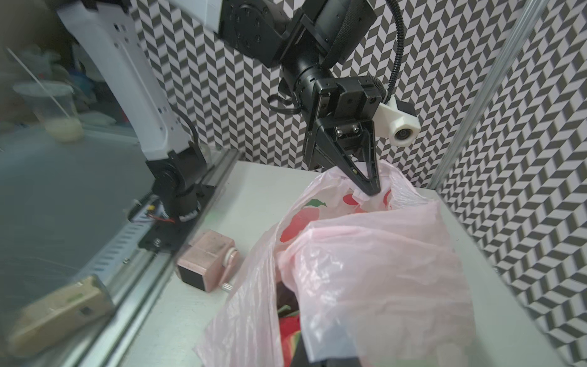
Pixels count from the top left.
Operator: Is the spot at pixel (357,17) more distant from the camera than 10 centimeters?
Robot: Yes
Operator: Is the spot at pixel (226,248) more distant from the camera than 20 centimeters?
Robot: Yes
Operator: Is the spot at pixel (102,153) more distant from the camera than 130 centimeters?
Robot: No
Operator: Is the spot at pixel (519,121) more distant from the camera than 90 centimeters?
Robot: No
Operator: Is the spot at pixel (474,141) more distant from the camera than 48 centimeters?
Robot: Yes
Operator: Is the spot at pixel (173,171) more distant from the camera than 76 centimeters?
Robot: No
